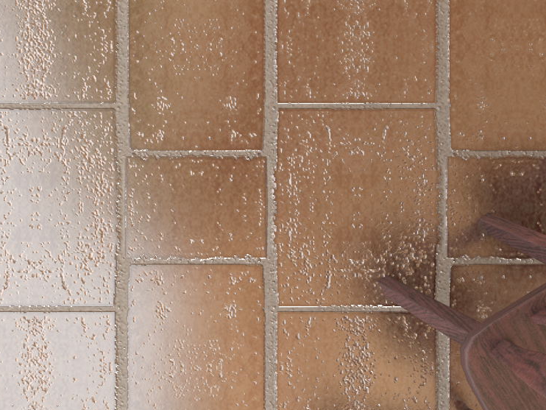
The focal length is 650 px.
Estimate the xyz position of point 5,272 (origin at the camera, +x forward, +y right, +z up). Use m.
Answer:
(1.69, -0.68, -0.17)

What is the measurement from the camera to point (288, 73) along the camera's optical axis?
1.68 meters

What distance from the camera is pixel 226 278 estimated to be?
167 cm

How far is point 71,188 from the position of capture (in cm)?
169

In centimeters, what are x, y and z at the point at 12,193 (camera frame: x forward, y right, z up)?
(169, -66, 3)

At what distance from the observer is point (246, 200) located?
1.67 metres

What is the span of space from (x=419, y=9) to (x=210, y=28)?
0.54 metres

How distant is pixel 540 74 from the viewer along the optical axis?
5.44 ft

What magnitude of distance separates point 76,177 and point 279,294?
0.60m

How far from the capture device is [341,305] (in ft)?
5.41

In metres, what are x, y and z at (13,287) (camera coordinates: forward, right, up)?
(1.68, -0.66, -0.21)

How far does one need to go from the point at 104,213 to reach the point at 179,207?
0.19m

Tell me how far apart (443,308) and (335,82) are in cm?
71

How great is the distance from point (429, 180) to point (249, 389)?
2.30 feet

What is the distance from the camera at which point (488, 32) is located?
1.67 meters

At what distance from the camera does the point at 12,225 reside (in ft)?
5.55

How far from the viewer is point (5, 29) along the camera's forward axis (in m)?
1.72

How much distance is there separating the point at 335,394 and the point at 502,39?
1001mm
